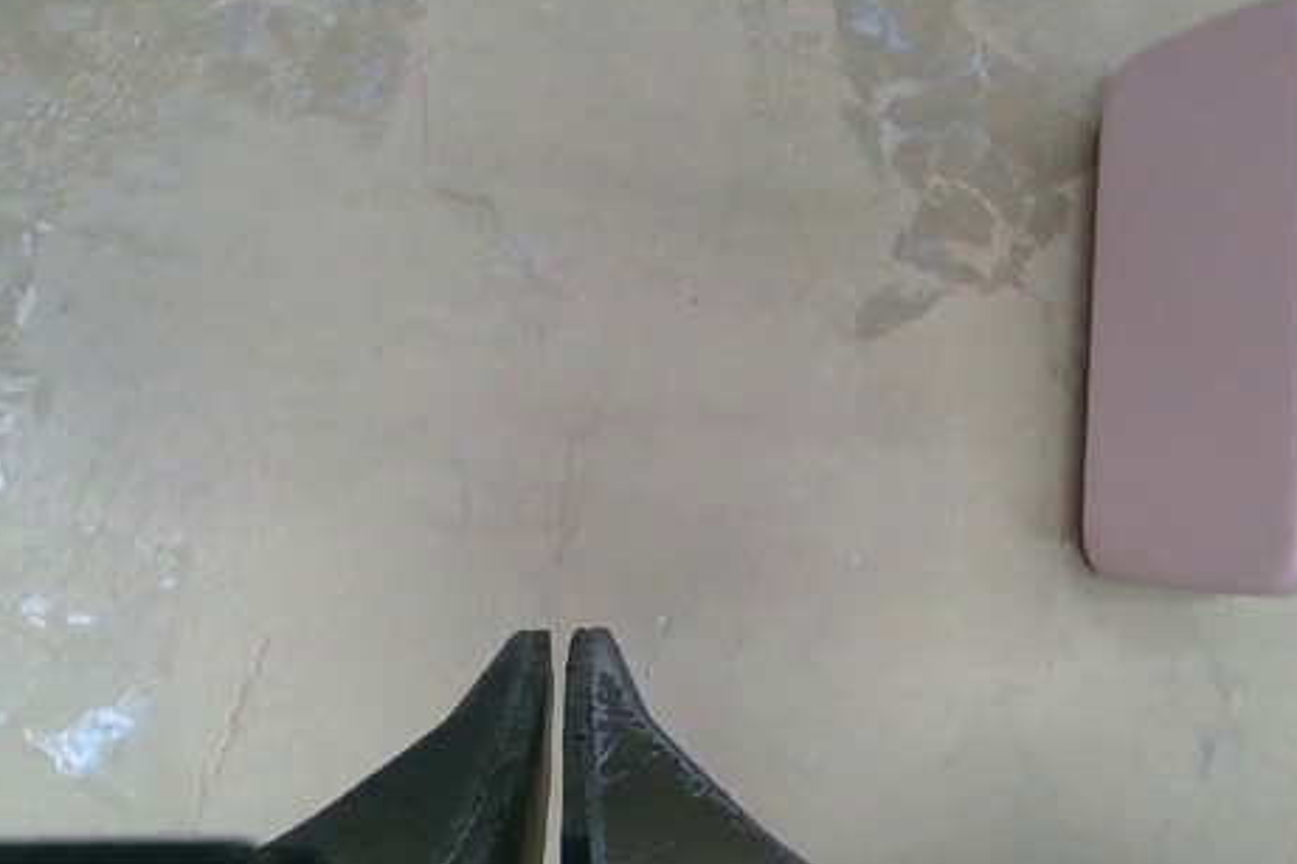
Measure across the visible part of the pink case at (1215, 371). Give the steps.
Actual size ≈ 16.0 cm
Opposite edges: (1208, 588), (1229, 14)
Size in the image = √((1229 − 1208)² + (588 − 14)²) = 574 px
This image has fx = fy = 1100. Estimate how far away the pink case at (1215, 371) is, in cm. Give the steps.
Depth = focal length × actual size ÷ size in the image = 1100 × 16.0 ÷ 574 = 30.7 cm
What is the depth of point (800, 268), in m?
0.325
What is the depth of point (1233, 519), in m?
0.288
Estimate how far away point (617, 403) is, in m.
0.304
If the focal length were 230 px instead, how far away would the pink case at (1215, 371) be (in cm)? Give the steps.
Depth = focal length × actual size ÷ size in the image = 230 × 16.0 ÷ 574 = 6.4 cm
